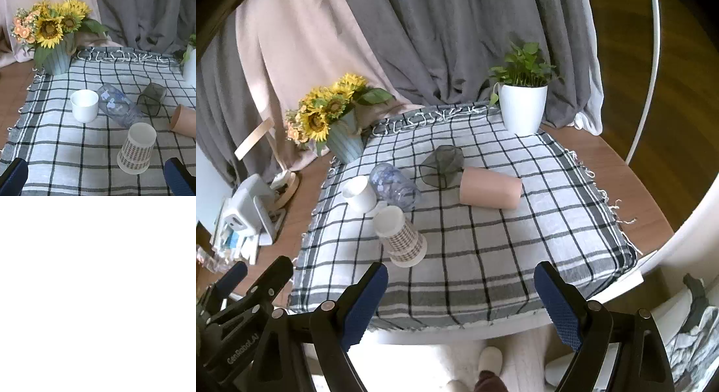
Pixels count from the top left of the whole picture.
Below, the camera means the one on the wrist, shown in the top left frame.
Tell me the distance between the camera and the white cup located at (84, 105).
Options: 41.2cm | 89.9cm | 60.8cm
41.2cm

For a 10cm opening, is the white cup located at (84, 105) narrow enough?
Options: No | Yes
Yes

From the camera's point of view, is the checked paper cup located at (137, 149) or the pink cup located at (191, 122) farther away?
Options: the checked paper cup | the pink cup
the pink cup

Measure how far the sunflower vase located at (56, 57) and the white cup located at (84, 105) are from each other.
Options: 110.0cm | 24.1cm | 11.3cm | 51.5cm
24.1cm

